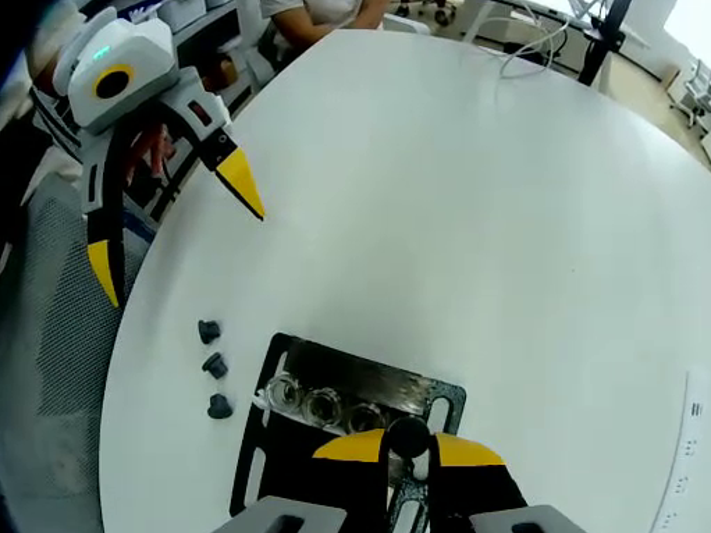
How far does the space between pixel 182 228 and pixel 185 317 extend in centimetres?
9.2

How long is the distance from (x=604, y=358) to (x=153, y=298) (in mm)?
394

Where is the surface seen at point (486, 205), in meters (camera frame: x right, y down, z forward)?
(0.108, -0.054, 0.228)

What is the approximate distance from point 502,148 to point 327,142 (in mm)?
176

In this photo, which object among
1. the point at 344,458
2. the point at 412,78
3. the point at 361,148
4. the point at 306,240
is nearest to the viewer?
the point at 344,458

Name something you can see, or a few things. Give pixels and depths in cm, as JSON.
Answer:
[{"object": "grey rubber stopper", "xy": [408, 440], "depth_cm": 10.0}]

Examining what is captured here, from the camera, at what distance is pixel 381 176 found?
251 mm

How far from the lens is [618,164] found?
0.789ft

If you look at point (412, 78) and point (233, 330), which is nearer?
point (233, 330)

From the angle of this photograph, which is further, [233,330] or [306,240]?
[306,240]

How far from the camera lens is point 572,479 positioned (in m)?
0.128

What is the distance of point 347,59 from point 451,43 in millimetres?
181

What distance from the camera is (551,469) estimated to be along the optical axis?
0.136 meters

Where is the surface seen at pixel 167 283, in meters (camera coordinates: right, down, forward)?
(-0.176, 0.011, 0.235)

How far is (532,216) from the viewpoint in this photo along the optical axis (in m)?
0.219

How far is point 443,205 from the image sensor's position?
23.2 cm

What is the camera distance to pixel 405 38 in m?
0.387

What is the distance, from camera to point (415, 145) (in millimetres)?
264
